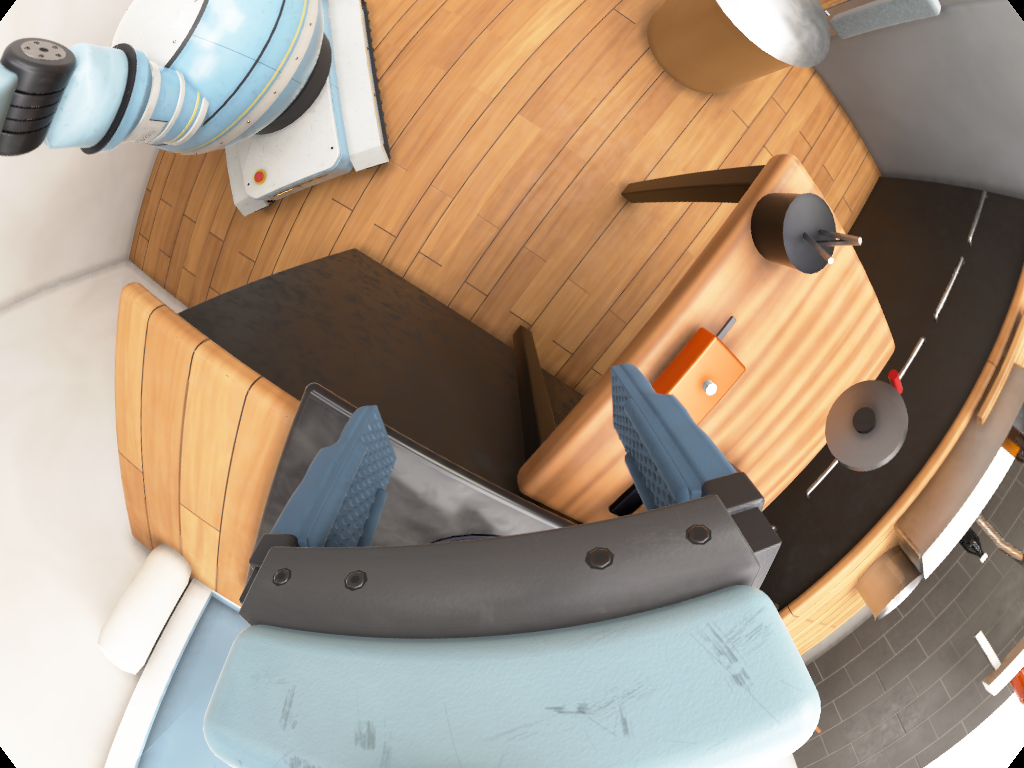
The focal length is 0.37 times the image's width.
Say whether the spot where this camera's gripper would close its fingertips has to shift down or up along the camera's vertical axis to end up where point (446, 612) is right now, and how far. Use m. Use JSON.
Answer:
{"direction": "down", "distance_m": 0.023}

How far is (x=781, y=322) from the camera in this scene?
0.463 meters

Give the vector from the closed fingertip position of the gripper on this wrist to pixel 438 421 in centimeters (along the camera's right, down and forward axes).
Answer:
(-12.2, 5.3, 49.8)

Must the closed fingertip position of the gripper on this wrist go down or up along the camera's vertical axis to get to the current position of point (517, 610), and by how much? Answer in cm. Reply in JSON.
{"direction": "down", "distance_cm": 2.1}

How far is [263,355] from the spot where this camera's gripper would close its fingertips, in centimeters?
48.8

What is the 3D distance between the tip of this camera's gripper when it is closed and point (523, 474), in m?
0.454

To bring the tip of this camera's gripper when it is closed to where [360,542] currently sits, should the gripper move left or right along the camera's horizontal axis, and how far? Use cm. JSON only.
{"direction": "left", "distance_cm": 4.3}

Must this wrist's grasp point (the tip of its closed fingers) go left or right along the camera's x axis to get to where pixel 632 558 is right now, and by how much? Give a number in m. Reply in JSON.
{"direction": "right", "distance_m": 0.026}

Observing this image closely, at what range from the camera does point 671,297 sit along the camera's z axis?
479 mm

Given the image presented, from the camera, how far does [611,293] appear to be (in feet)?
4.015

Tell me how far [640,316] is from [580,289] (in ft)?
0.788

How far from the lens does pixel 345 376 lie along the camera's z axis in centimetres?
57.6

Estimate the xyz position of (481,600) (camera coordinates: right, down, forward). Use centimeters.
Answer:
(-0.5, 3.4, 5.3)

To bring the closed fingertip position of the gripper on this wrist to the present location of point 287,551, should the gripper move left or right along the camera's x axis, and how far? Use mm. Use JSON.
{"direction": "left", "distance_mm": 41}

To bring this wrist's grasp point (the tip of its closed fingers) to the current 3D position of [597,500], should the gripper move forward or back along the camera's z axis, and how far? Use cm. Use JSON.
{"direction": "forward", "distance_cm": 43.7}

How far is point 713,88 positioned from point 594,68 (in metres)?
0.399

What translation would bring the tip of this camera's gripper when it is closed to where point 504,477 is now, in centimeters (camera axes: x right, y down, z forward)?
(-0.7, 14.8, 48.6)

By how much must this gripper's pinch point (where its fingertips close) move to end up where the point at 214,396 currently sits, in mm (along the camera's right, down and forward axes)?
(-351, 2, 203)

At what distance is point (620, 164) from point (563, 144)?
19.4 cm

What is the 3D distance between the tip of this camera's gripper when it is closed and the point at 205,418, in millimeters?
440
